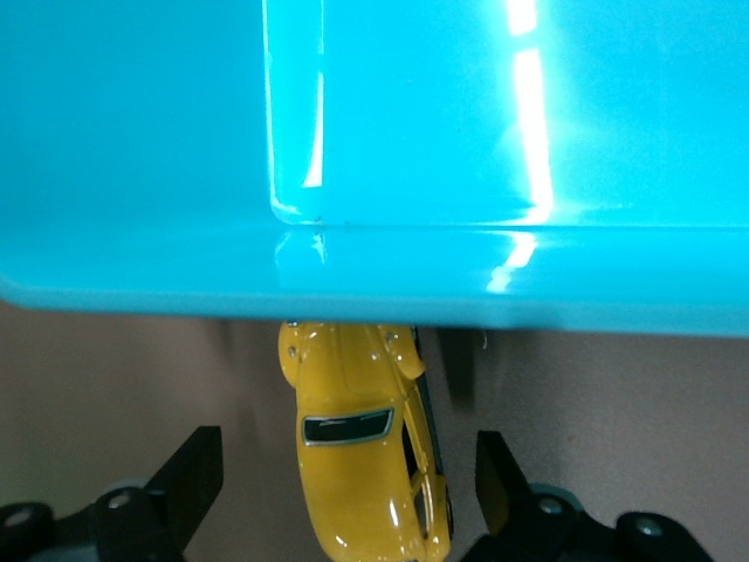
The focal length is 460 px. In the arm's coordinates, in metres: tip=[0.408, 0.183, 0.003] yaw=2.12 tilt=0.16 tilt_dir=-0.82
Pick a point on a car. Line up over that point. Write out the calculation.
Car: at (364, 468)
Spot straight below the gripper: (349, 457)
Error right in the image: about 0.010 m
Error up in the image: about 0.008 m, ignoring height (the point only appears below the landing spot because of the viewpoint)
Image right, in the arm's axes = (cos(yaw), sin(yaw)) = (cos(2.12), sin(2.12)) = (-0.522, 0.853)
Image up, in the arm's axes = (-sin(yaw), cos(yaw)) = (-0.853, -0.522)
Move = error right * image right + error up * image up = 0.010 * (-0.522, 0.853) + 0.008 * (-0.853, -0.522) = (-0.012, 0.004) m
New position = tip + move = (0.408, 0.183) + (-0.012, 0.004) = (0.396, 0.187) m
Distance to move = sqrt((-0.012)^2 + 0.004^2) = 0.013 m
Lined up already (within 0.02 m)? 0.013 < 0.02, so yes
